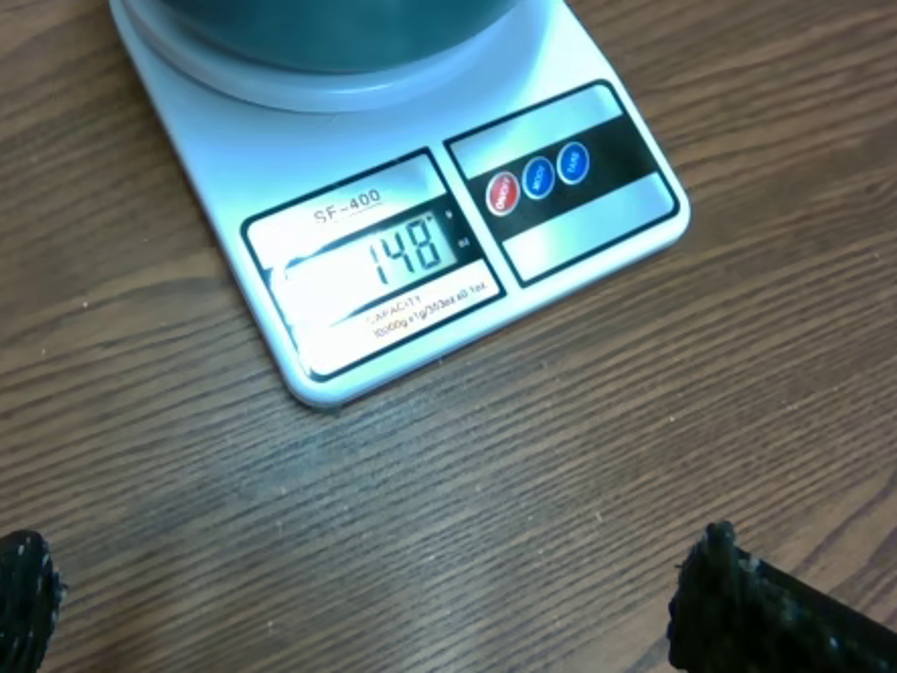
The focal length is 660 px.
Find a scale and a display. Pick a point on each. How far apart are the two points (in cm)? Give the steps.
Scale: at (432, 191), depth ≈ 21.4 cm
Display: at (365, 268), depth ≈ 20.5 cm
Offset in the image plane ≈ 3.4 cm
Depth offset = 21.4 - 20.5 = 0.9 cm
Straight-line distance = √(offset in the image plane² + depth offset²) = √(3.4² + 0.9²) = 3.5 cm
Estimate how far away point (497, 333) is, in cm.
22.2
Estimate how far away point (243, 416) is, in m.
0.20
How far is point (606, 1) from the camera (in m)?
0.27
